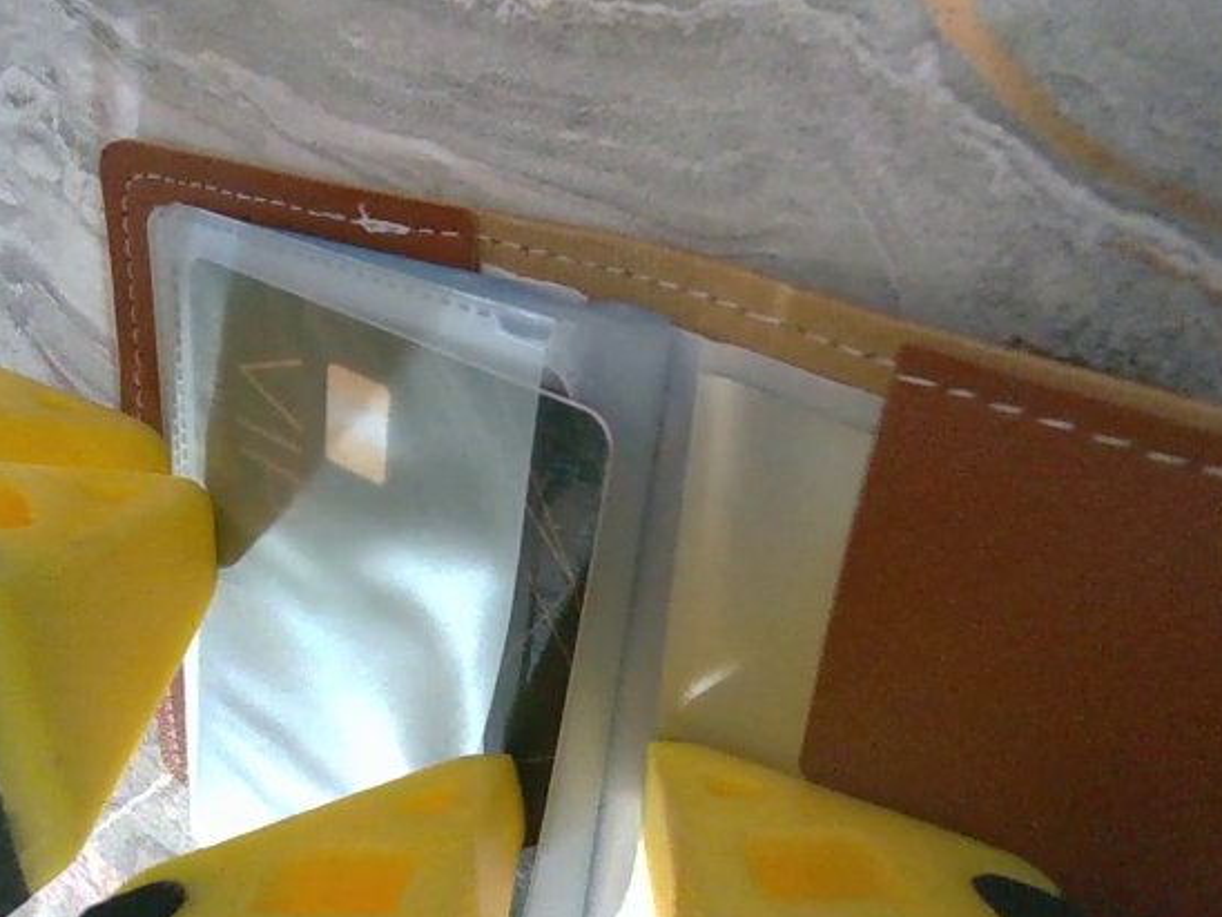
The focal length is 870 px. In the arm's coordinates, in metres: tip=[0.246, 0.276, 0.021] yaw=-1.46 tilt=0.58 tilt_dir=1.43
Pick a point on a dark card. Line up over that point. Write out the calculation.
Dark card: at (556, 558)
Going straight down, the gripper lands at: (579, 788)
Offset right in the picture ≈ 0.000 m
Offset up in the picture ≈ 0.029 m
Picture right, in the arm's axes = (cos(yaw), sin(yaw)) = (cos(-1.46), sin(-1.46)) = (0.111, -0.994)
Picture up, in the arm's axes = (-sin(yaw), cos(yaw)) = (0.994, 0.111)
Move = offset right * picture right + offset up * picture up = 0.000 * (0.111, -0.994) + 0.029 * (0.994, 0.111) = (0.029, 0.003) m
Goal = tip + move = (0.246, 0.276) + (0.029, 0.003) = (0.275, 0.279) m
Length of the move = sqrt(0.029^2 + 0.003^2) = 0.029 m
Lined up before the move (within 0.02 m)? 0.029 >= 0.02, so no
